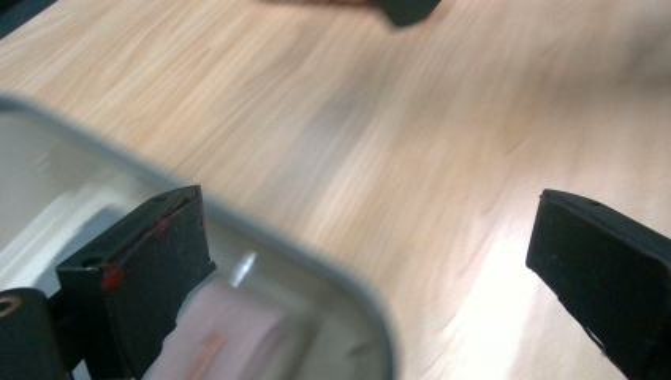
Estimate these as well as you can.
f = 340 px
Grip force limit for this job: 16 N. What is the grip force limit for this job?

16 N

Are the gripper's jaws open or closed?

Open

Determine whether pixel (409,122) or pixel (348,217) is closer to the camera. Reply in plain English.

Of pixel (409,122) and pixel (348,217), the shallower in depth is pixel (348,217).

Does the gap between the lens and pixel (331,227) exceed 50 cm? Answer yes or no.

no

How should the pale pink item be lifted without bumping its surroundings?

Lift it straight up, slowly

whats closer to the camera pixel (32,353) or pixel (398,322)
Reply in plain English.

Of pixel (32,353) and pixel (398,322), the shallower in depth is pixel (32,353).

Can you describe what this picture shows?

A blurry close view shows two dark gripper fingers over a light wood-grain surface, with a grey bin at the lower left holding a pale pink item and part of a dark and orange-red object at the top edge.

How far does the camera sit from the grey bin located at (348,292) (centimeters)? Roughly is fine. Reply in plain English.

The grey bin located at (348,292) lies at roughly 22 cm from the camera.

